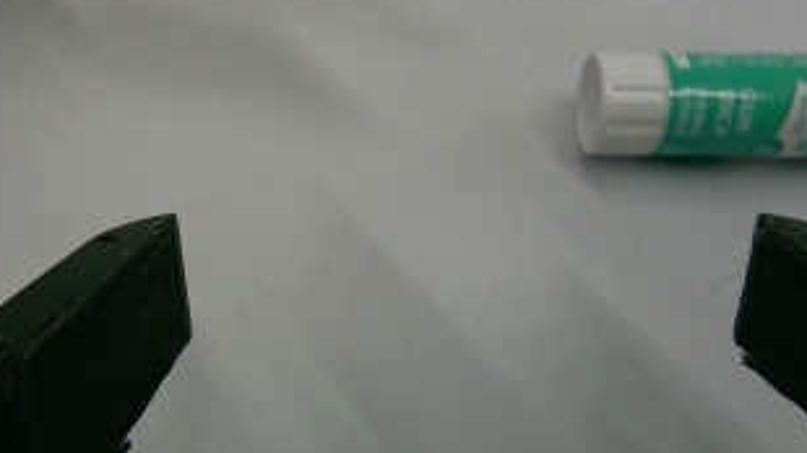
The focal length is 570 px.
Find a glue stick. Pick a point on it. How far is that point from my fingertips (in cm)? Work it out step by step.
Where the fingertips would meet: at (452, 225), depth ≈ 11.2 cm
Glue stick: at (766, 105), depth ≈ 12.5 cm
Forward = object depth - fingertip depth = 12.5 - 11.2 = 1.3 cm
Right of the fingertips ≈ 7.1 cm
Down from the fingertips ≈ -2.6 cm
Straight-line distance = sqrt(forward^2 + right^2 + down^2) = sqrt(1.3^2 + 7.1^2 + (-2.6)^2) = 7.7 cm
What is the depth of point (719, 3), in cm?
17.0
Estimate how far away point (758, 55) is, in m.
0.130
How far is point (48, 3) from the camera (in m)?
0.178
